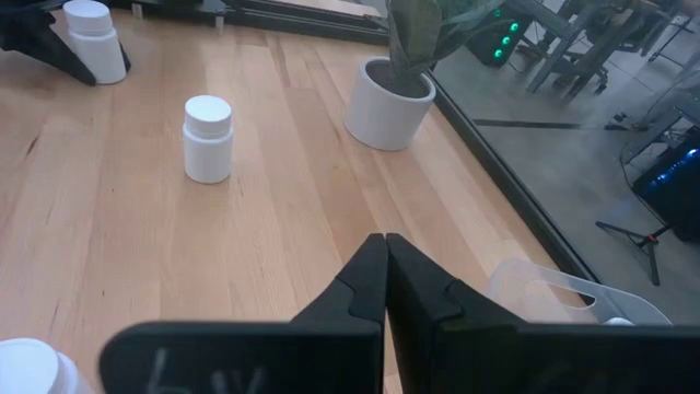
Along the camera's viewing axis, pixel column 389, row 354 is 26 cm out.
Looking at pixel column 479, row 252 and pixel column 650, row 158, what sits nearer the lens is pixel column 479, row 252.
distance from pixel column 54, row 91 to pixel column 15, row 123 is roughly 5 cm
